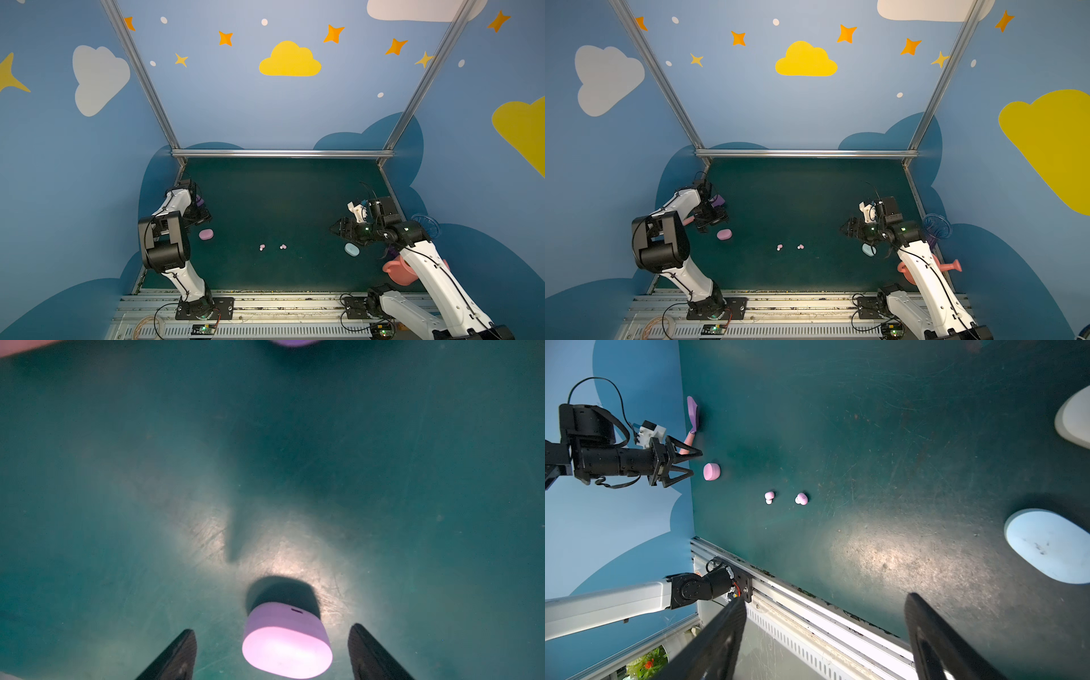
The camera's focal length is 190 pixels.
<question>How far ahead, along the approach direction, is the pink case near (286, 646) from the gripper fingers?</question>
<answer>1.6 centimeters</answer>
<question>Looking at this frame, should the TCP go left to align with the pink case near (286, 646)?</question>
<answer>no</answer>
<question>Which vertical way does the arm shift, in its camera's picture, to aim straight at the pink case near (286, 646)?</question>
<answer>down</answer>
